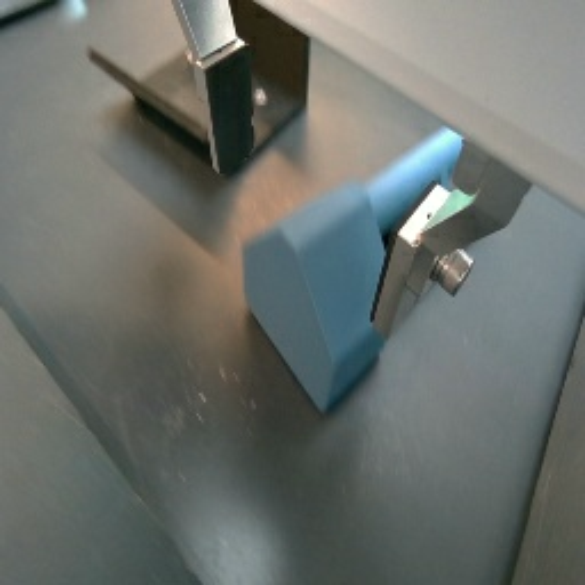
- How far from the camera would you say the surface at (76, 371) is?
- approximately 17.5 cm
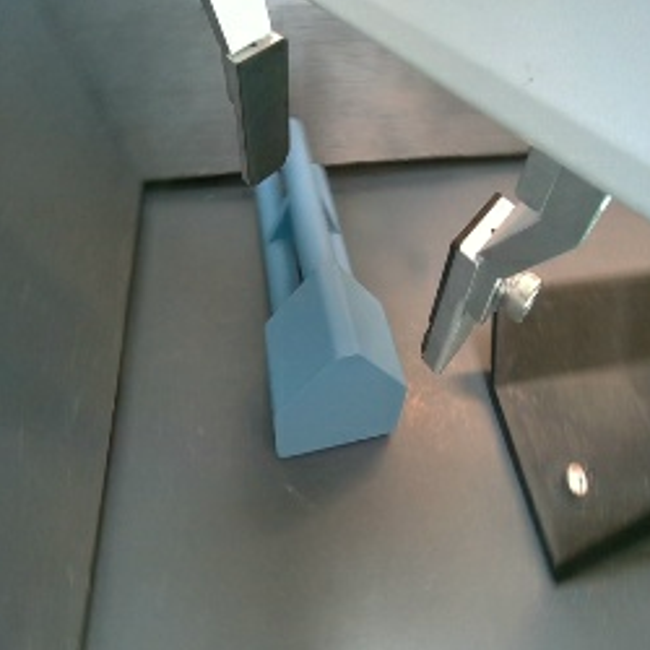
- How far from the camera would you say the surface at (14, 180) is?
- approximately 19.9 cm
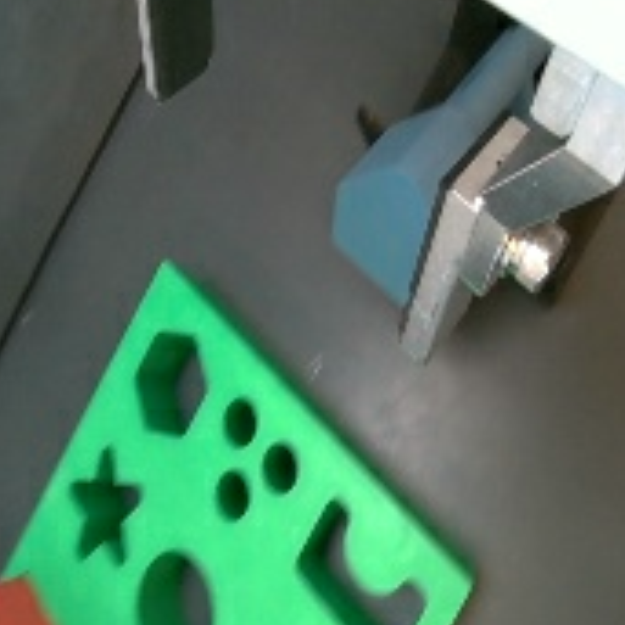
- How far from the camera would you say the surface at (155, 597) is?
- approximately 35.8 cm
